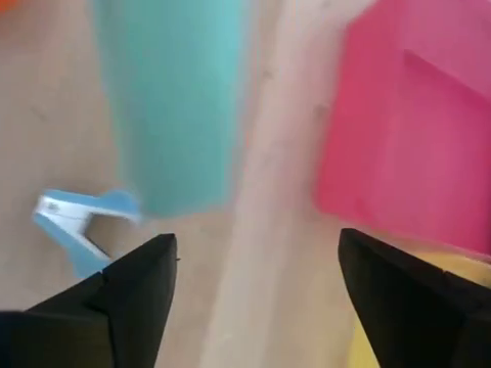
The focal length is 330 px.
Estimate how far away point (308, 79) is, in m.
0.258
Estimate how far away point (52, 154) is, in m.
0.186
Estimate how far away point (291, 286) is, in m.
0.248
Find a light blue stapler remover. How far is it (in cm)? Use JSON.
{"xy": [65, 210], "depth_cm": 17.6}
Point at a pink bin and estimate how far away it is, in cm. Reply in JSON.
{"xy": [445, 64], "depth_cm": 31.7}
